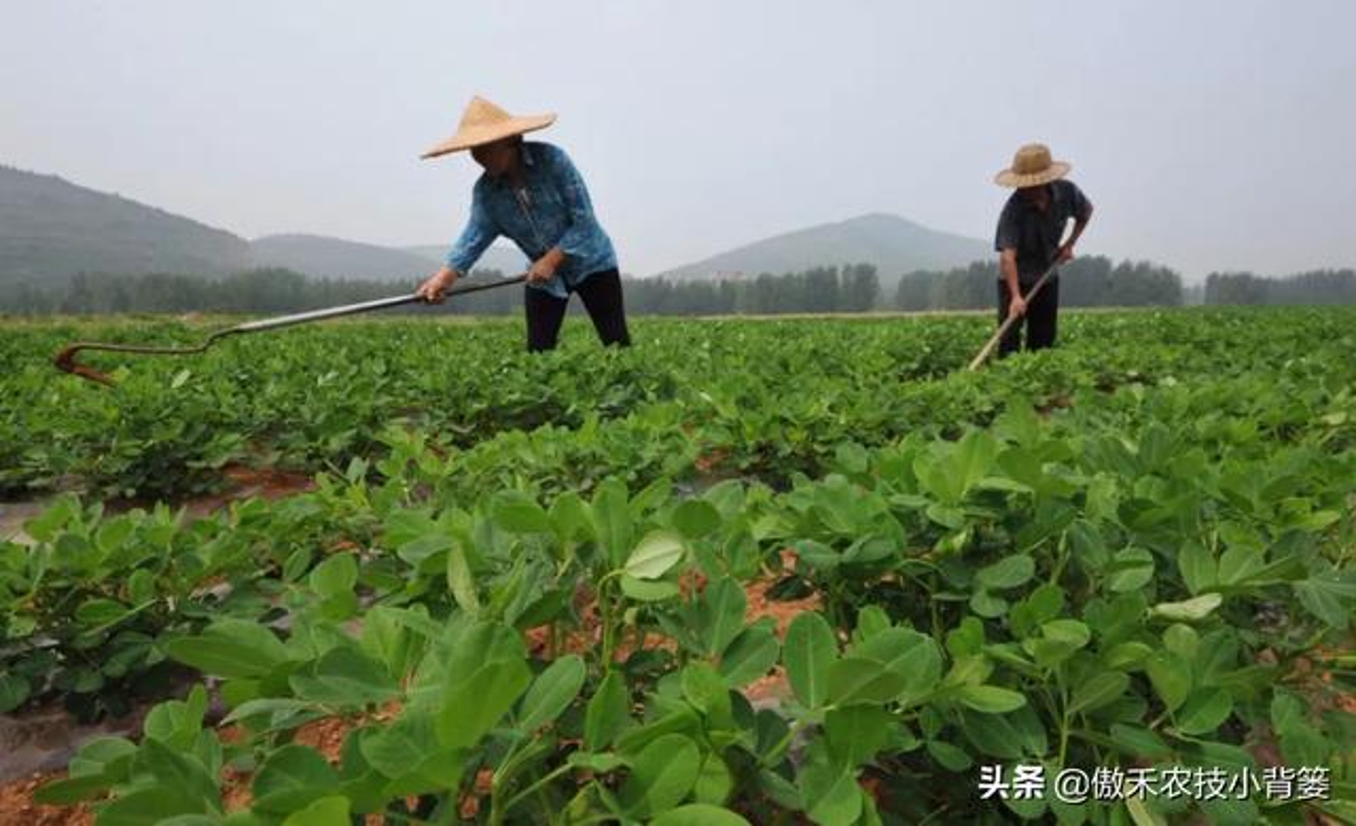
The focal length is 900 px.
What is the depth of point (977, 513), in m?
1.081
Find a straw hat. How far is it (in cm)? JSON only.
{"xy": [488, 128], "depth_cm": 292.9}
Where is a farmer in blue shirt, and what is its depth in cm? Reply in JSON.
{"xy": [534, 225], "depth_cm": 307.8}
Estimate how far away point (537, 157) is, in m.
3.009
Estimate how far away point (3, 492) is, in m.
2.240
